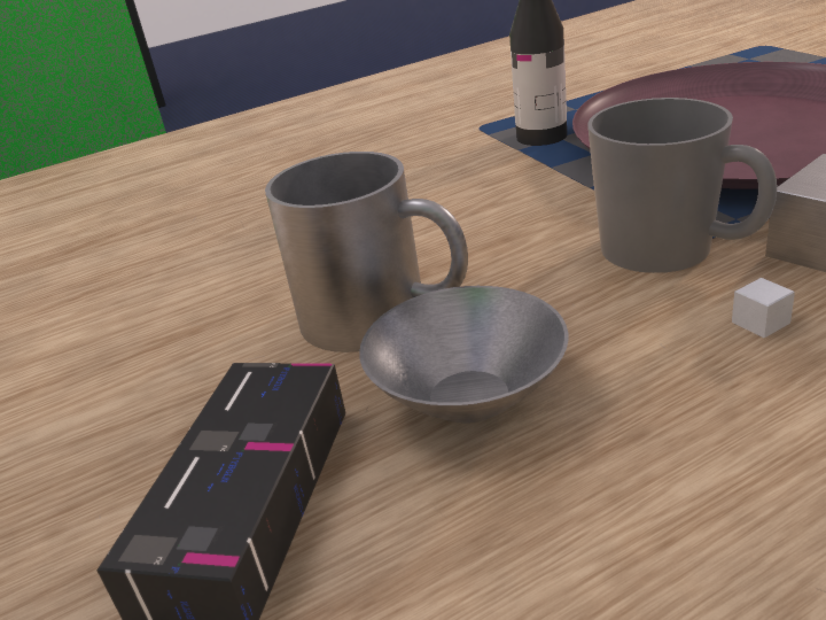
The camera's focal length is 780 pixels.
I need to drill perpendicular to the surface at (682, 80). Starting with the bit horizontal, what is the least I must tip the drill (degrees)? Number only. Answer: 55
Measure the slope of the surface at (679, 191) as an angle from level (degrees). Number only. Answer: 85
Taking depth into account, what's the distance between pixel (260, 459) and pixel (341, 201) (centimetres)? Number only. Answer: 20.7
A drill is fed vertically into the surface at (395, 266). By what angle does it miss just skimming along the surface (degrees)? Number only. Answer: 0
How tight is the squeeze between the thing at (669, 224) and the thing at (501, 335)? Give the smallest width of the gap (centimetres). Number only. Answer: 10.2
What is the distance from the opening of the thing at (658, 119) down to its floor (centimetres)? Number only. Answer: 8.5
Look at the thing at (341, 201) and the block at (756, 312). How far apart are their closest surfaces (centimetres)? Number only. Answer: 14.7
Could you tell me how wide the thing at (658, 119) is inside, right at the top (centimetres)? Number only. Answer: 7.9
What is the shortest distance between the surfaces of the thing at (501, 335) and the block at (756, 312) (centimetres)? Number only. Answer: 10.5
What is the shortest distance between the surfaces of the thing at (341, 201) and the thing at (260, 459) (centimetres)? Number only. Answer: 5.6
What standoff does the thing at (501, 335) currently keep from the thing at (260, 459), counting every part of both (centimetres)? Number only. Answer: 1.5
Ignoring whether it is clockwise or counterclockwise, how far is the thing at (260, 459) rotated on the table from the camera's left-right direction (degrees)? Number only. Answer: 78
